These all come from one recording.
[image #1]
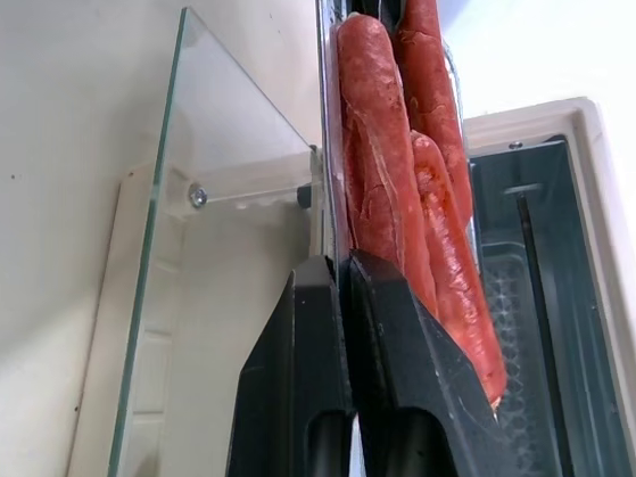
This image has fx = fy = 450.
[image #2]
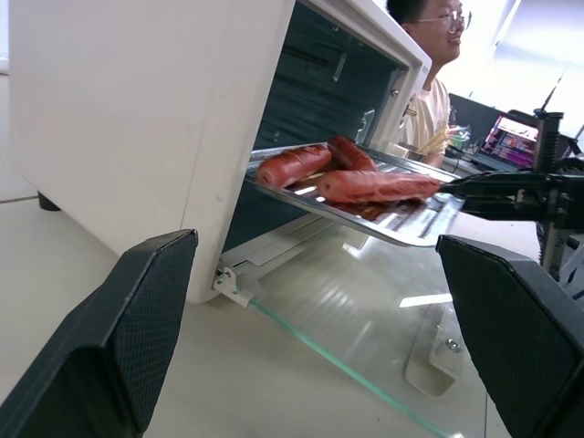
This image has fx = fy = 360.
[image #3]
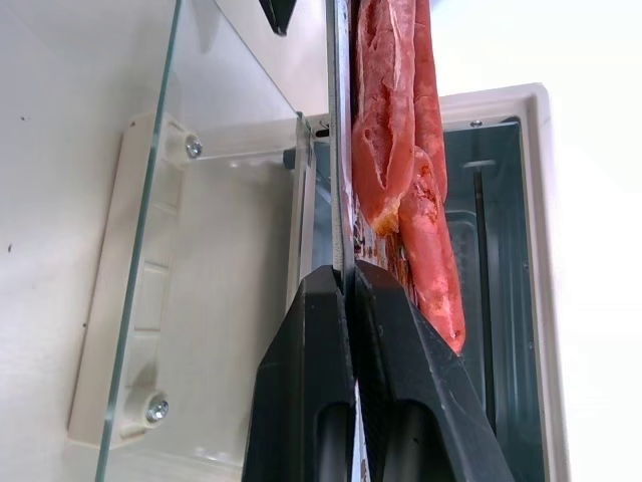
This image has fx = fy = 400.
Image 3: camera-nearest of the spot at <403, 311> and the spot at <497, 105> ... The spot at <403, 311>
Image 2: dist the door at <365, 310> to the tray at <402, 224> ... 9.5 centimetres
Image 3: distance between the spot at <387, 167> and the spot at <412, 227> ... 3.0 centimetres
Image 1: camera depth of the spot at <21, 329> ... 13.7 centimetres
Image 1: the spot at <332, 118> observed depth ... 10.5 centimetres
